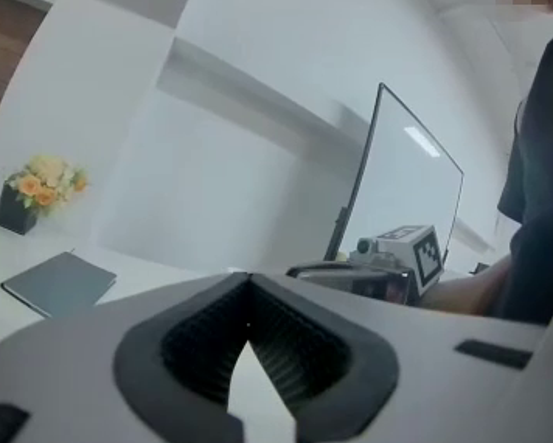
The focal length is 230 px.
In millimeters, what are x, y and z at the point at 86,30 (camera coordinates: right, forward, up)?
(-539, 381, 515)

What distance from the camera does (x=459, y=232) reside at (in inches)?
91.60

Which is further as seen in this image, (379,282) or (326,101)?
(326,101)

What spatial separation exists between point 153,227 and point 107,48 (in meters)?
0.640

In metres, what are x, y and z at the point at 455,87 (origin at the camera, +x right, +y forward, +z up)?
(1.688, 1.651, 1.095)

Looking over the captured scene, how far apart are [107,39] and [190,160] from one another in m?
0.507

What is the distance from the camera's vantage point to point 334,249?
89.7cm

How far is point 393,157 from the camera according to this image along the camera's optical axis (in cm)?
98.3

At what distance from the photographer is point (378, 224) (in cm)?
102.0

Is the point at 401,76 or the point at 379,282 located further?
the point at 401,76

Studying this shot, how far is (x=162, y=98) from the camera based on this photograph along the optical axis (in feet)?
2.295

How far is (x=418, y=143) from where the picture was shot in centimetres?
108.5

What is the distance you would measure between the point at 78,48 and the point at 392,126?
121.0cm

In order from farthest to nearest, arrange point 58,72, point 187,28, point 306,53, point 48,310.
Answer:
1. point 306,53
2. point 187,28
3. point 58,72
4. point 48,310

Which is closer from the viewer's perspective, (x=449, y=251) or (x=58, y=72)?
(x=58, y=72)

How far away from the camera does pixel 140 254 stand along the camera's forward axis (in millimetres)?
829

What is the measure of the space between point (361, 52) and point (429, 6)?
1.305 metres

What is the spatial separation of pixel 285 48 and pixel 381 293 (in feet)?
2.946

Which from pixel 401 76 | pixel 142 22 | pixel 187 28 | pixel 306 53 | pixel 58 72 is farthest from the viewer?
pixel 401 76

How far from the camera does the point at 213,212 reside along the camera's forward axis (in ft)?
3.055

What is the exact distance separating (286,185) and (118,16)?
93.1 centimetres

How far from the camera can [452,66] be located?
5.187 feet

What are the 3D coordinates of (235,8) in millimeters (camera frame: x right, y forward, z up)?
(-130, 601, 752)
